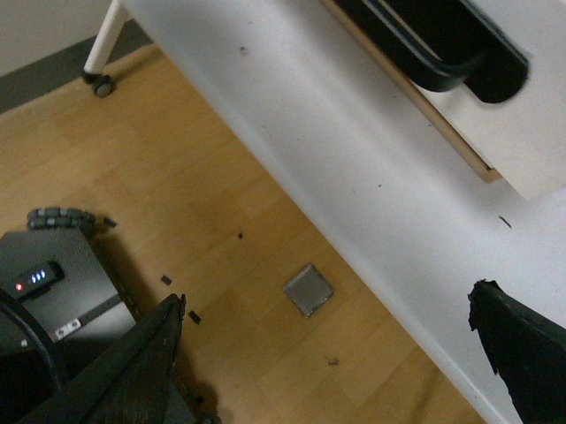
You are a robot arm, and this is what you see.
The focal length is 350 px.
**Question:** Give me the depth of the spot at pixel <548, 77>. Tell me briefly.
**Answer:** Roughly 0.148m.

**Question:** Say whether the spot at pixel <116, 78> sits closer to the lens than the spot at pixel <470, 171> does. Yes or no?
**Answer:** No.

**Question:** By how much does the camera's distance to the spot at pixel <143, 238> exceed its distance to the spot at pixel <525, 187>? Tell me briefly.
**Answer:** It's 0.831m farther away.

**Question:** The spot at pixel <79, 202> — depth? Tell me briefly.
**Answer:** Somewhere near 1.017m.

